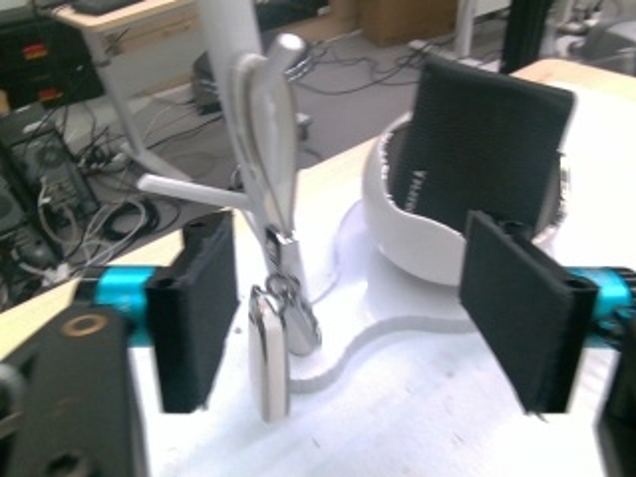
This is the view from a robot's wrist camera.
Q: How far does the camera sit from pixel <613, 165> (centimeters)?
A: 42.2 centimeters.
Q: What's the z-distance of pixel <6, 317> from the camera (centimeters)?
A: 37.6 centimeters.
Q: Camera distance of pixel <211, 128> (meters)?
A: 2.026 meters.
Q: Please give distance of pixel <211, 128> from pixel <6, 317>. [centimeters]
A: 176.6 centimeters.
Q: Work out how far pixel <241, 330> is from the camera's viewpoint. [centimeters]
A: 32.0 centimeters.
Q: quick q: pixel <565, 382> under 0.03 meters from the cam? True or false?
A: False.
